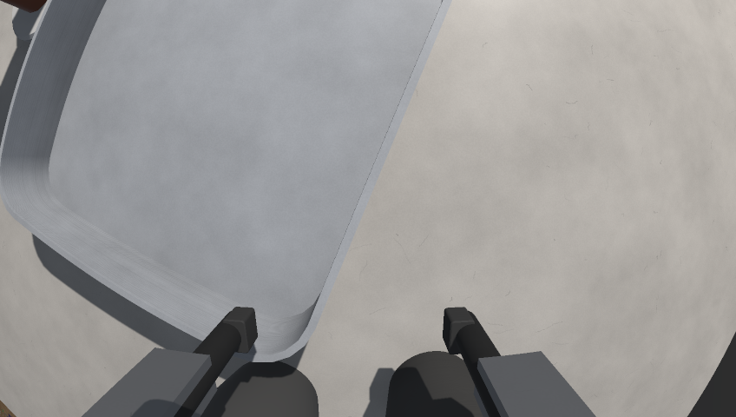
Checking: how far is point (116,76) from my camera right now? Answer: 0.201m.
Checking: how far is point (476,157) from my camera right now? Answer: 0.209m.
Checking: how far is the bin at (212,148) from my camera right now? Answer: 0.206m.
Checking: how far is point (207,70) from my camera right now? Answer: 0.201m.
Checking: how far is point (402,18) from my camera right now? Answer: 0.198m.
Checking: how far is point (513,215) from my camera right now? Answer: 0.212m.
